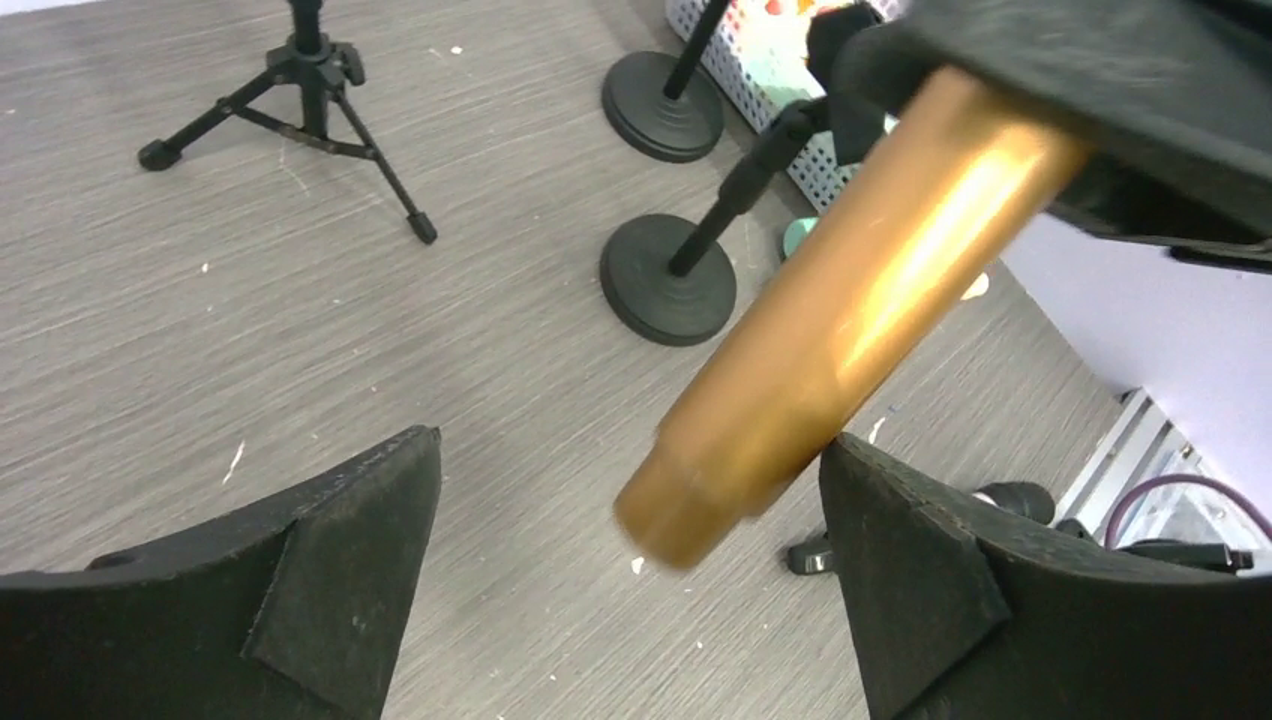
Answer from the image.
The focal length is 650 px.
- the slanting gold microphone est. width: 29 mm
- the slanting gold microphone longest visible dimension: 112 mm
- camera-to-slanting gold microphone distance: 110 mm
